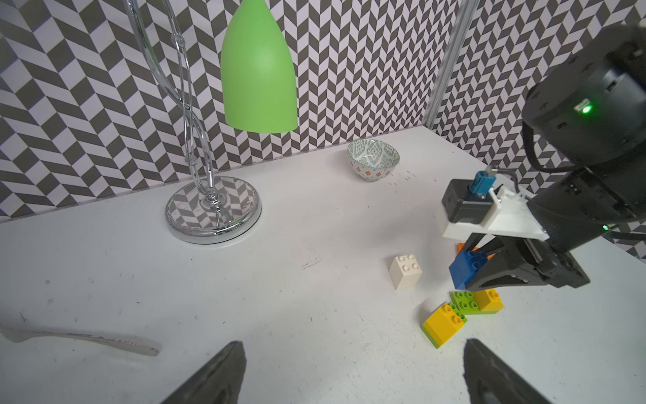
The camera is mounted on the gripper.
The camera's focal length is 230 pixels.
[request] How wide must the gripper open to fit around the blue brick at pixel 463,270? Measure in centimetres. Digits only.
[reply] 3.2
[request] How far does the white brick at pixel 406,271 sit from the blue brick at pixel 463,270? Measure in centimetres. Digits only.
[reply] 7.1
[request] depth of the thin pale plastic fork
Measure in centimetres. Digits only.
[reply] 24.1
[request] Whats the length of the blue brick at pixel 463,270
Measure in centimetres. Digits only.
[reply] 5.0
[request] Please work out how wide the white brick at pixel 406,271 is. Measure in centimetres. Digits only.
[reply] 4.6
